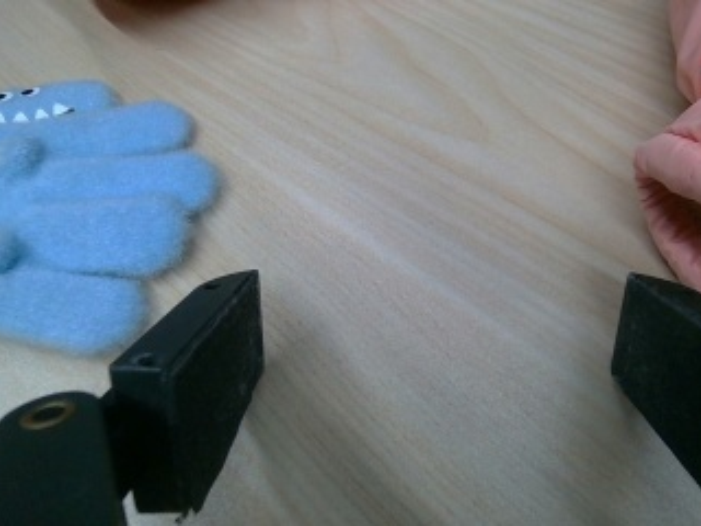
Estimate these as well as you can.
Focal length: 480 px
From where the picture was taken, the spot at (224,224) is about 12.5 cm away.
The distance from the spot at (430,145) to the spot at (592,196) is 4.6 cm.
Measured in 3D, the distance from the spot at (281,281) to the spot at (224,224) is 2.3 cm.
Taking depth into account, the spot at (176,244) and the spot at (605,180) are 11.2 cm apart.
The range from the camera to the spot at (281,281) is 11.6 cm.
